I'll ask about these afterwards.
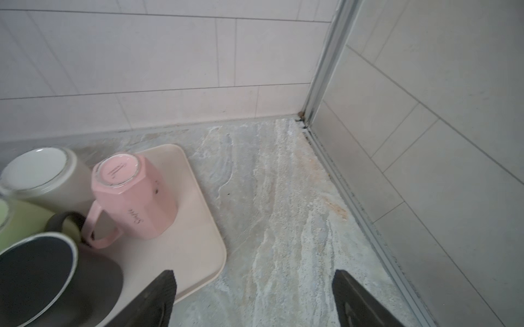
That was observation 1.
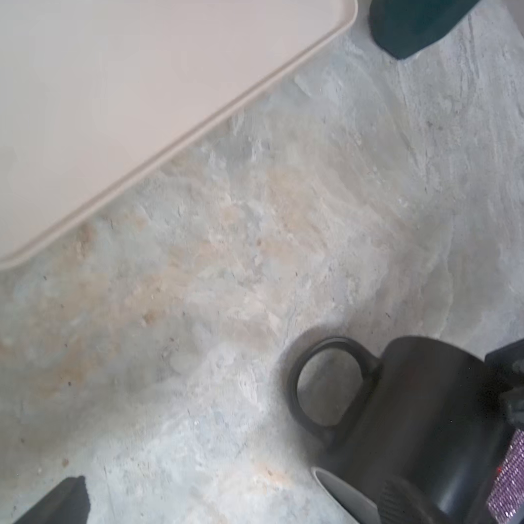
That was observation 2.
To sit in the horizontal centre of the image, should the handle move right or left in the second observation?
left
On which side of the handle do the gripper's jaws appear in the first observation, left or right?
right
